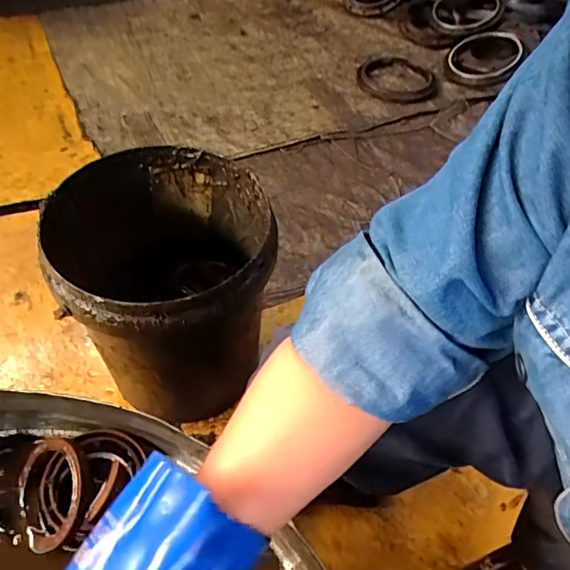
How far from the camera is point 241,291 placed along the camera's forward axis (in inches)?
22.11

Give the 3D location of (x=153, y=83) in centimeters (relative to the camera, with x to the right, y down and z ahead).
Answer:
(-29.3, -45.0, 108.8)

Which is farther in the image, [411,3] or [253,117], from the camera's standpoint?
[411,3]

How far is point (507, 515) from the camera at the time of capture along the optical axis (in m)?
0.71

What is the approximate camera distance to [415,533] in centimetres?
69.0

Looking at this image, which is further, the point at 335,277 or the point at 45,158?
the point at 45,158

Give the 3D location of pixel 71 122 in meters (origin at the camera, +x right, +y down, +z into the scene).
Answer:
(-0.490, -0.373, 1.120)

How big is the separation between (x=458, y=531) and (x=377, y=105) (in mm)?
957

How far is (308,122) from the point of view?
1096mm

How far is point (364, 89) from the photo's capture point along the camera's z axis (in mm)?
1230

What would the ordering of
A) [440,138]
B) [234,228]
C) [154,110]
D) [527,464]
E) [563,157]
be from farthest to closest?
[440,138], [154,110], [234,228], [527,464], [563,157]

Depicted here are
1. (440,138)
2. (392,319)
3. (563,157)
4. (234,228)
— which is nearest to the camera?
(563,157)

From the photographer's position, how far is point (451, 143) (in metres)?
1.22

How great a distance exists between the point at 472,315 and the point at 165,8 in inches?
43.54

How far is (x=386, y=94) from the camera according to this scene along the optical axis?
1.25 metres

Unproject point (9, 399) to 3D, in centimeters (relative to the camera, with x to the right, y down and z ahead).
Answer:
(-23.4, 9.7, 41.4)

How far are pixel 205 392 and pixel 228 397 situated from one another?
0.05m

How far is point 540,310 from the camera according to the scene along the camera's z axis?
0.24 m

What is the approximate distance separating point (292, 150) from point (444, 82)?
585 millimetres

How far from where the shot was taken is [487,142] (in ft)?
0.78

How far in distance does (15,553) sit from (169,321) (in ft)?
0.80

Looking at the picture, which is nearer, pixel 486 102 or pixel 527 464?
pixel 527 464

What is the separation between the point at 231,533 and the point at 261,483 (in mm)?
29
